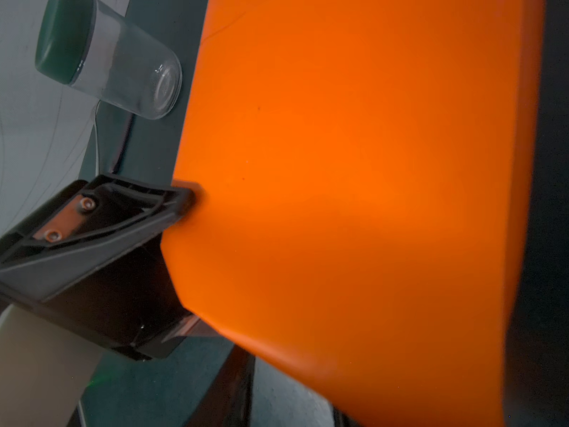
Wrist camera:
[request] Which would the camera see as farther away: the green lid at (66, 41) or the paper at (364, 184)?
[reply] The green lid.
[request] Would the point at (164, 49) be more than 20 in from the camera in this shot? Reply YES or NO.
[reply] NO.
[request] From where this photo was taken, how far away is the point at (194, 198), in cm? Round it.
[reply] Roughly 11 cm.
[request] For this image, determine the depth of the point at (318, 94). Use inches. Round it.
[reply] Roughly 3 in.
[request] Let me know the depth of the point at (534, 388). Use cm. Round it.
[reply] Roughly 10 cm.
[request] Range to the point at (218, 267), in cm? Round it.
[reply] Roughly 10 cm.
